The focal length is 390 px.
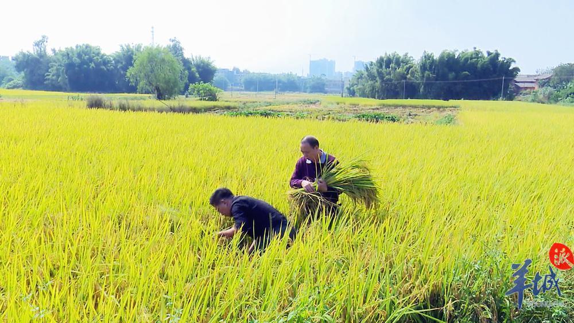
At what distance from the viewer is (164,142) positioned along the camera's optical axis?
18.6 feet

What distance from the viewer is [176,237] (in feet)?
6.65

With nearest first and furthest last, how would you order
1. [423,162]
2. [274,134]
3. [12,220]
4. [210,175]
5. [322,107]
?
[12,220], [210,175], [423,162], [274,134], [322,107]

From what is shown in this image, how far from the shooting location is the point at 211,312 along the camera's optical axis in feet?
4.91

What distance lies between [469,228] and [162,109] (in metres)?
14.8

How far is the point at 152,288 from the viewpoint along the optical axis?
5.33 ft

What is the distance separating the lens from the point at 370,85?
46812 millimetres

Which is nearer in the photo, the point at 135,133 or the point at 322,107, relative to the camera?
the point at 135,133

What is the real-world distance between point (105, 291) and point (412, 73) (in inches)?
1743

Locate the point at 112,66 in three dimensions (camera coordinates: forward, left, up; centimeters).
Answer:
(4688, 2122, 1150)

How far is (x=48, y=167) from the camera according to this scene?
375 centimetres

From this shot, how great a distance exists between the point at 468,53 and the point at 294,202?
148ft

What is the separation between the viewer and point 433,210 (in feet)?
9.11

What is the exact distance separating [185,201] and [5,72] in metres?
88.3

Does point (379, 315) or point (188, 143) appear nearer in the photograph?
point (379, 315)

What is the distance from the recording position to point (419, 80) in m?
41.4

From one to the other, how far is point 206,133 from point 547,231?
5.73 m

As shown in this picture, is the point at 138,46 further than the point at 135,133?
Yes

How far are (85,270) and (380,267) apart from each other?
132cm

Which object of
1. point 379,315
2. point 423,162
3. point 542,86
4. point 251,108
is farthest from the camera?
point 542,86

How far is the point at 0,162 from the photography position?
373 centimetres

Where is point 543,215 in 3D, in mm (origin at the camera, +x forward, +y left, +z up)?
(2516, -1673, -352)

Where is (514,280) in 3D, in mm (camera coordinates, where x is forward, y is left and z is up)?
(1660, -976, -513)
